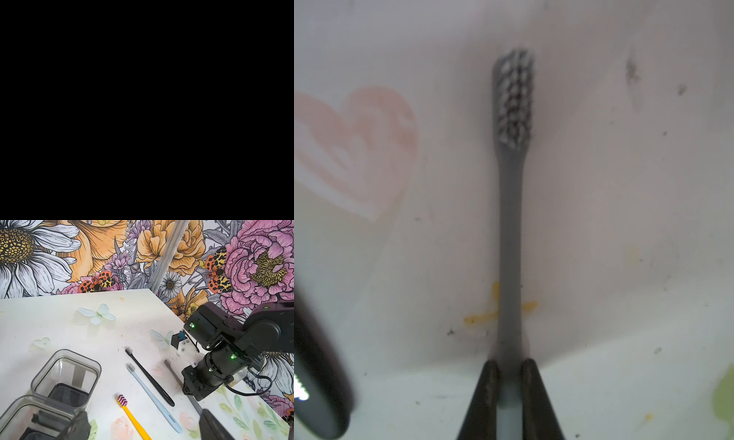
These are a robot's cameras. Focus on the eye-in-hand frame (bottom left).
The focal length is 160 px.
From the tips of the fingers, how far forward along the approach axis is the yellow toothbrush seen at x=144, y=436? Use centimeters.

13.0

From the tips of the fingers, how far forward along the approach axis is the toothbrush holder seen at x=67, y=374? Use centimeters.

16.2

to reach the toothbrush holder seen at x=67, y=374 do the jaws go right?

no

